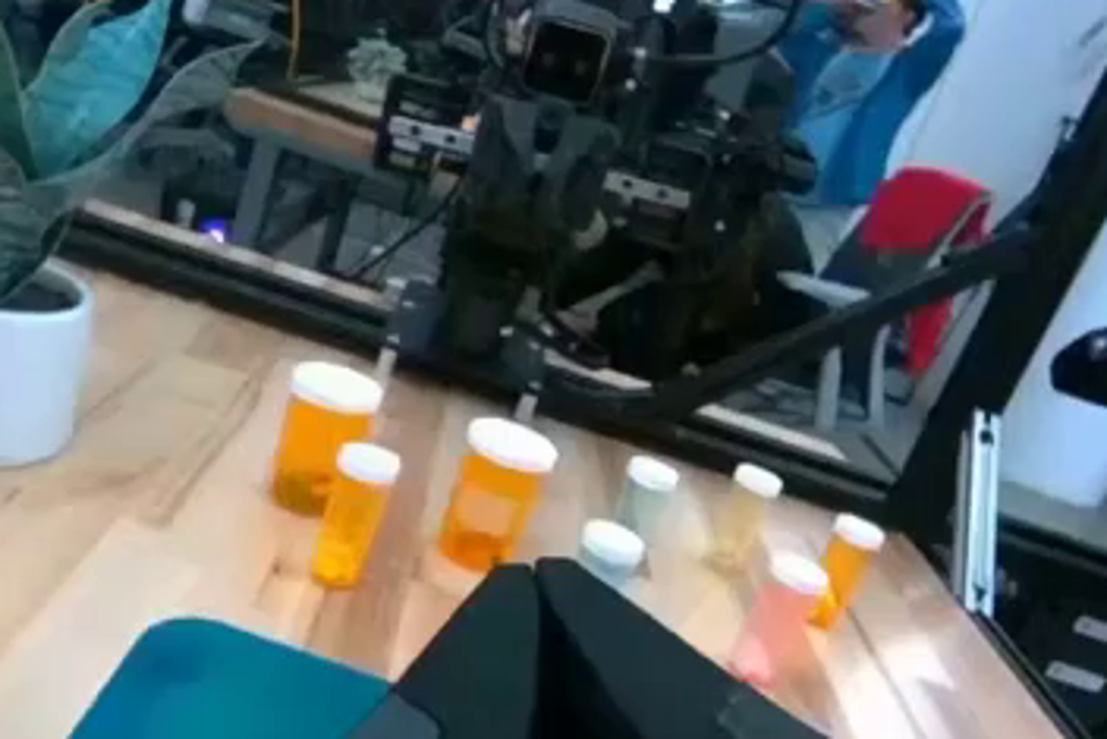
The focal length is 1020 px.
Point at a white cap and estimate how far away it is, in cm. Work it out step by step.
Position in the image: (504, 438)
Edge pixels: (469, 428), (553, 462)
Apparent size = √((553 - 469)² + (462 - 428)²) = 91 px
Actual size ≈ 4.4 cm
Distance from the camera = focal length · actual size / apparent size = 1020 · 4.4 / 91 = 49.3 cm
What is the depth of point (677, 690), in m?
0.074
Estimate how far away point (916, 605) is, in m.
0.652
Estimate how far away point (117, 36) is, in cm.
46.5
